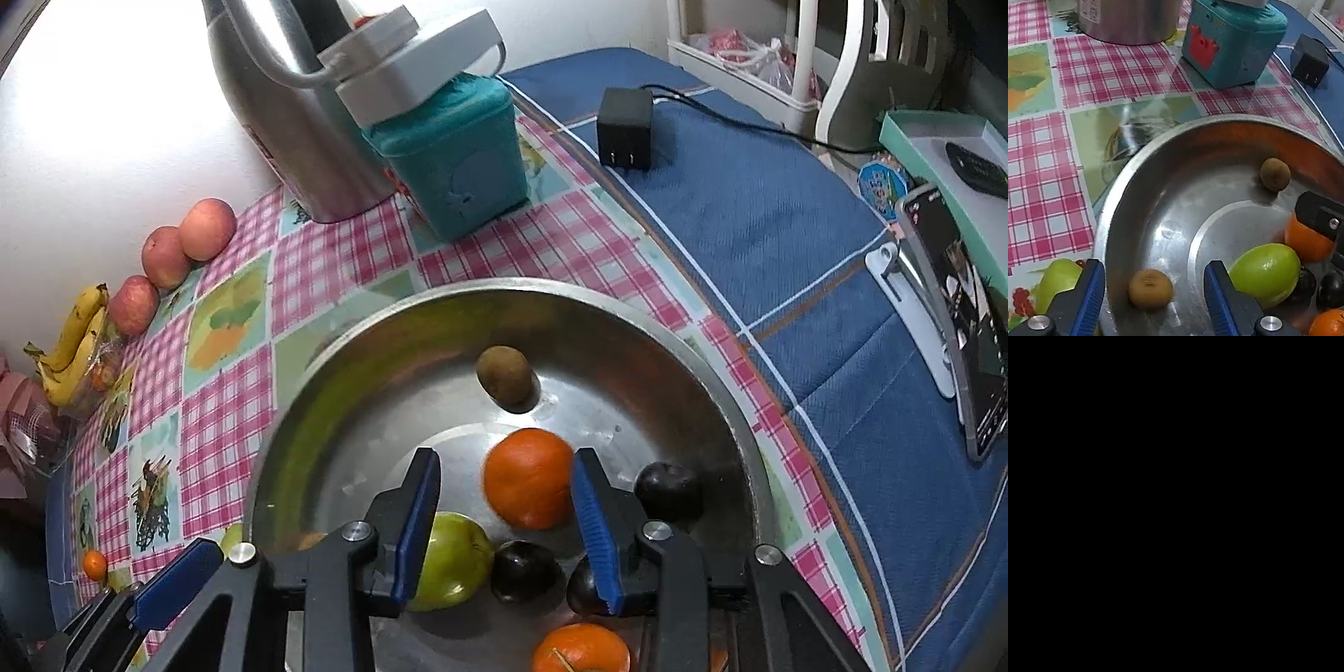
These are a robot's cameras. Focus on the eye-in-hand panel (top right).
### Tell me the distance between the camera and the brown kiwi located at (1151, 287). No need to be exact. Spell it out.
One hundred fifty-three millimetres

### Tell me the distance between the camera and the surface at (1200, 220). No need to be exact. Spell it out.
Two hundred eight millimetres

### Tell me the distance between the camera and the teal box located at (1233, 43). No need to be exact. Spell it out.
Two hundred forty-three millimetres

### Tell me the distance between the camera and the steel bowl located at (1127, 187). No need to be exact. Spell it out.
One hundred seventy-five millimetres

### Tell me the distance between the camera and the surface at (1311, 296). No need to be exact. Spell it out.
One hundred seventy-nine millimetres

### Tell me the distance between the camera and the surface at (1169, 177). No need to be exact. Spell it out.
Two hundred seven millimetres

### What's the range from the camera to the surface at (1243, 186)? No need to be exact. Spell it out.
Two hundred thirty-two millimetres

